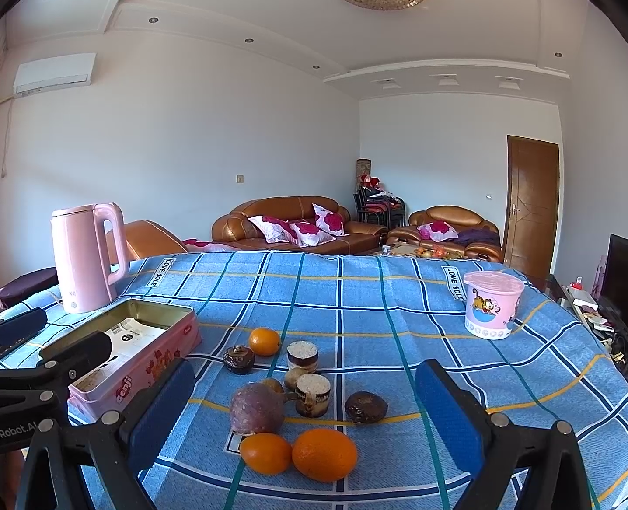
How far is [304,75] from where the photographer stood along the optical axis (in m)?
3.327

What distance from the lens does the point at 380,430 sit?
193 millimetres

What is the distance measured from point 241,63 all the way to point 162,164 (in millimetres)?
1618

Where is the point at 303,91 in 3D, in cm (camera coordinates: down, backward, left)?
(-239.3, -338.6, 12.4)

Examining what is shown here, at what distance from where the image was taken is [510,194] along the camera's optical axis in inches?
124.76

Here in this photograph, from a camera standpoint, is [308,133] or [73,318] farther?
[308,133]

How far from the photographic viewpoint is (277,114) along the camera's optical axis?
3.114 meters

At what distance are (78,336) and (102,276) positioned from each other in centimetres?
22.0

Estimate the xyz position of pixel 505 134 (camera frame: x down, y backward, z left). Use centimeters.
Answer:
(-191.9, -300.3, -289.6)

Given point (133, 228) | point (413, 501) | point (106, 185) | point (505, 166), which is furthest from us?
point (505, 166)

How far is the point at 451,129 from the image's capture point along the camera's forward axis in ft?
11.594

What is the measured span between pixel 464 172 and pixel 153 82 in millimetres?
4192

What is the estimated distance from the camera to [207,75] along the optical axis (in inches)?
89.84

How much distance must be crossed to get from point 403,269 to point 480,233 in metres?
3.205

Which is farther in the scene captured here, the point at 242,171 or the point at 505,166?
the point at 505,166

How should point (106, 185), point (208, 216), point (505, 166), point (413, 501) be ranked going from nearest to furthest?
point (413, 501) → point (106, 185) → point (208, 216) → point (505, 166)

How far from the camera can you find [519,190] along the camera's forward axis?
3067 millimetres

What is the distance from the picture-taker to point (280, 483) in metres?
0.140

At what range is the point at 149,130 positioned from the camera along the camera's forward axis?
6.453 feet

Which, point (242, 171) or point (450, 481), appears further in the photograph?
point (242, 171)

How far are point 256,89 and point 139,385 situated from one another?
3.428 meters

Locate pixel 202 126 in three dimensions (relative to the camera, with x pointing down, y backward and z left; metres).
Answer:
(-1.363, -2.385, 1.127)

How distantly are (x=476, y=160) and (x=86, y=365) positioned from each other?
4482 millimetres
